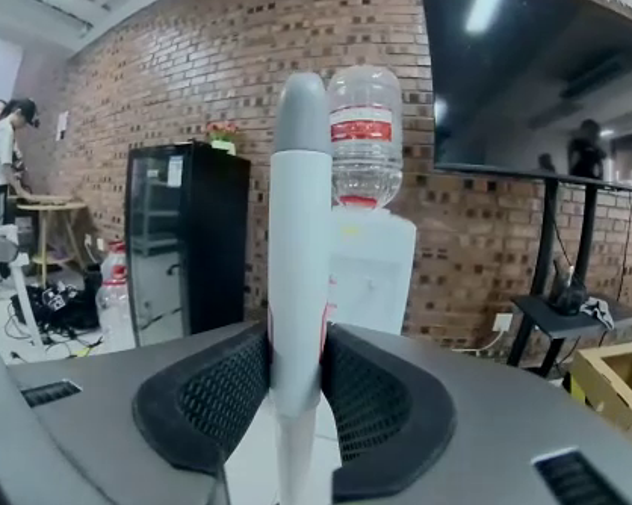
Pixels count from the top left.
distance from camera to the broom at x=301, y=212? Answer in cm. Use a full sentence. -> The distance from the camera to the broom at x=301, y=212 is 7.5 centimetres.
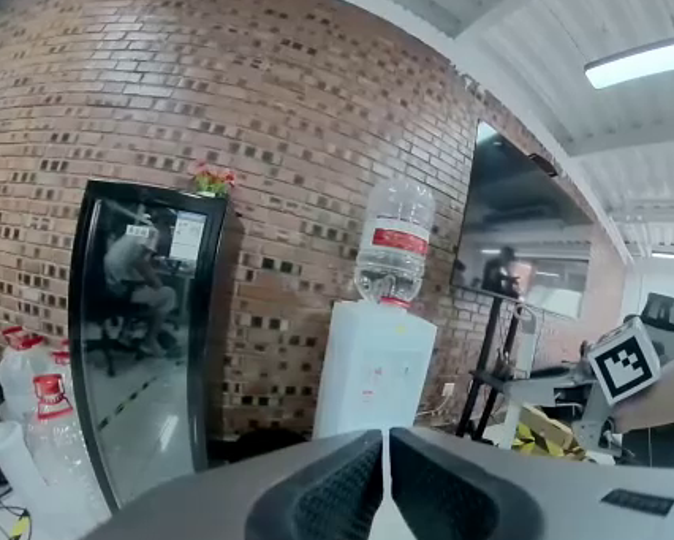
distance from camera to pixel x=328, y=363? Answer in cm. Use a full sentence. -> The distance from the camera to pixel x=328, y=363 is 91.5 centimetres.
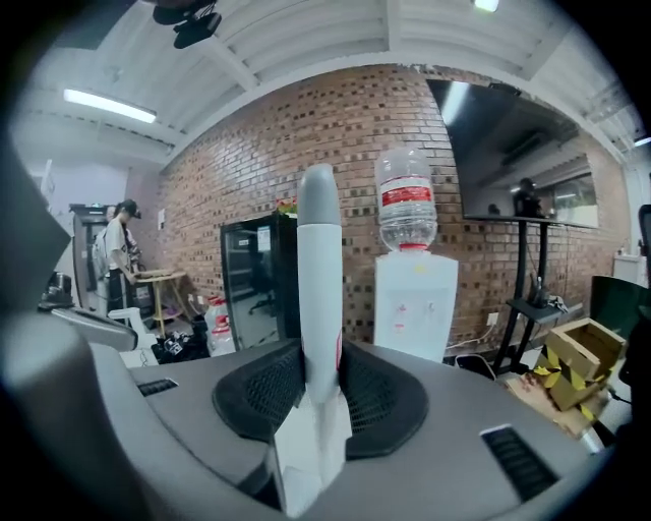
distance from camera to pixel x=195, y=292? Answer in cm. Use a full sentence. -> The distance from the camera to pixel x=195, y=292 is 157.0 centimetres.
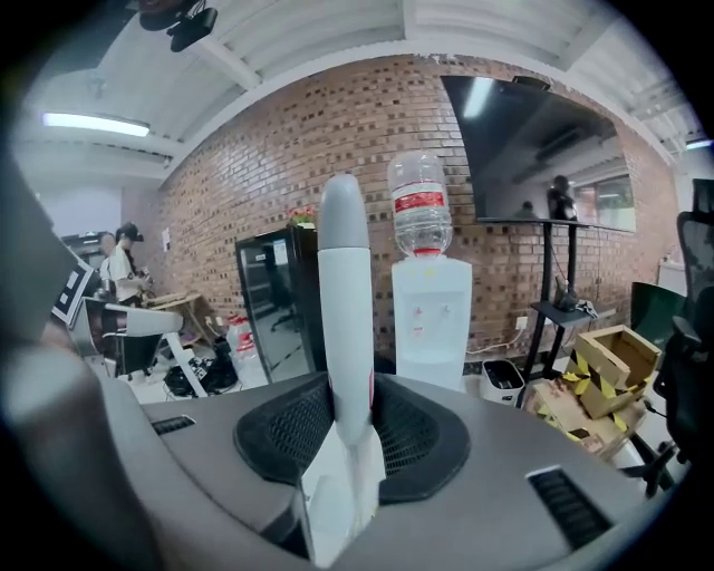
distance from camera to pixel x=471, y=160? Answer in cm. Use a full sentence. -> The distance from the camera to pixel x=471, y=160 is 50.5 centimetres.
